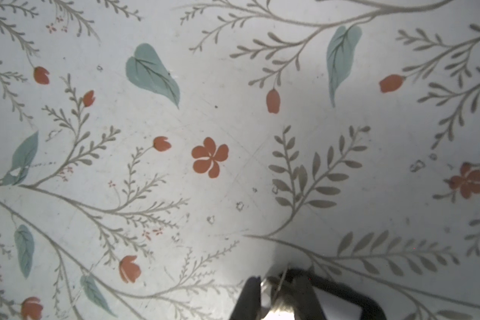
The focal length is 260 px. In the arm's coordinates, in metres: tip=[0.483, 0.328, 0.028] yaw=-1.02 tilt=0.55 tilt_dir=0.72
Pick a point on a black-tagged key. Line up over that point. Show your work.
Black-tagged key: pixel (344, 314)
Where the gripper would land: (278, 275)
Offset right in the image ≈ 0.027 m
Offset up in the image ≈ -0.015 m
Image right, in the arm's axes = (cos(yaw), sin(yaw)) = (cos(-1.02), sin(-1.02)) = (0.523, -0.852)
Image up, in the arm's axes = (-sin(yaw), cos(yaw)) = (0.852, 0.523)
Move = offset right * image right + offset up * image up = 0.027 * (0.523, -0.852) + (-0.015) * (0.852, 0.523) = (0.001, -0.031) m
New position = tip + move = (0.483, 0.328) + (0.001, -0.031) = (0.484, 0.297) m
Distance to move = sqrt(0.001^2 + (-0.031)^2) = 0.031 m
Lined up already (within 0.02 m)? 0.031 >= 0.02, so no
